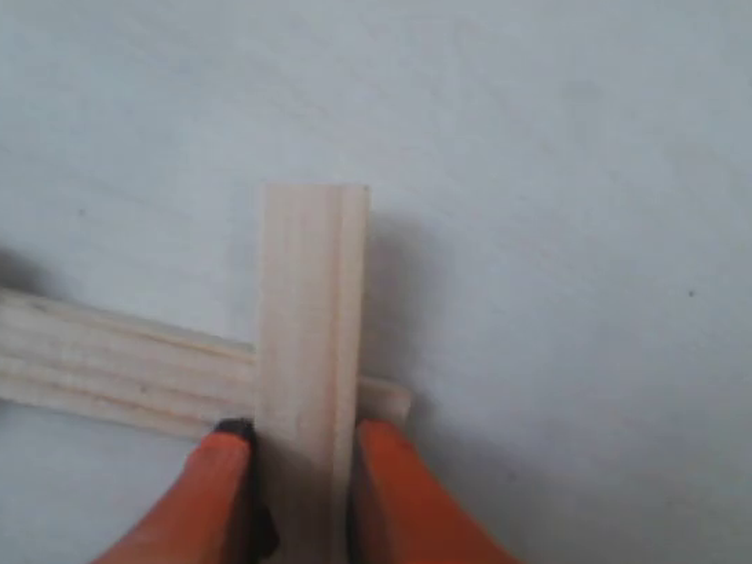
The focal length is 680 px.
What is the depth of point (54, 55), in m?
0.118
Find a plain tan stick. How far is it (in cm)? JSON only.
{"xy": [313, 223], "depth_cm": 10.0}
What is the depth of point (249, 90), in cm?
12.5
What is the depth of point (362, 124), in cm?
12.9
